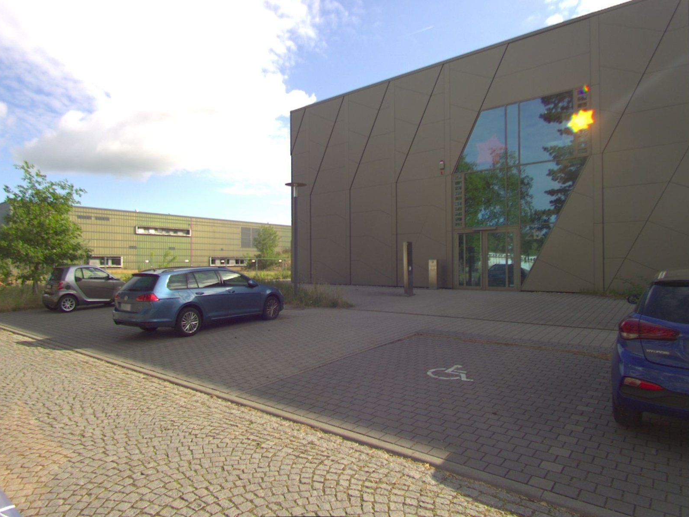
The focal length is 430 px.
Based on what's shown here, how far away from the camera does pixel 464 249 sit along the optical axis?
18732 millimetres

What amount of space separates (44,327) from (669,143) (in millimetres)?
19695

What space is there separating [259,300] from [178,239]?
72925mm

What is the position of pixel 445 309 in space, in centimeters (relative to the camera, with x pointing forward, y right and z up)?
(1287, 296, -144)

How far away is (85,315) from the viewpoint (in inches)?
509

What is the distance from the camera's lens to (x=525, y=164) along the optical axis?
1741 cm

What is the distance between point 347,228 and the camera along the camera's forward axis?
22.4 metres

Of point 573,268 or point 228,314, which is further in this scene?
point 573,268

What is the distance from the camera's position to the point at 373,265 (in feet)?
70.4

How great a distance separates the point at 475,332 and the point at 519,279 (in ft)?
31.6

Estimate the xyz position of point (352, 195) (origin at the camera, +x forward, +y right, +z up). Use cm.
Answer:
(2225, 42, 314)

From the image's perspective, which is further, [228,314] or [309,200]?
[309,200]

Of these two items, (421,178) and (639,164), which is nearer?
(639,164)

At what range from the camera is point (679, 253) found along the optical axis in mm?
14671

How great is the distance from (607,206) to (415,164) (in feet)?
25.4

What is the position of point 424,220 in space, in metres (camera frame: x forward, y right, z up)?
(19.91, 3.62, 1.68)

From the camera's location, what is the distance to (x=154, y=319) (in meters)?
8.53

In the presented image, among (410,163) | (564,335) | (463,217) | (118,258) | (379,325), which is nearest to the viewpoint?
(564,335)

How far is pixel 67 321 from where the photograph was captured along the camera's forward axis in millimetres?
11666

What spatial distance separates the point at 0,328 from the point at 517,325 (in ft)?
42.3

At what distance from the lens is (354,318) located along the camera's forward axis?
1101 centimetres

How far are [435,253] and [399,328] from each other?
10573 mm

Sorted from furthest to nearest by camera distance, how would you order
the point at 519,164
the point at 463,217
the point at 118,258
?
the point at 118,258 > the point at 463,217 > the point at 519,164
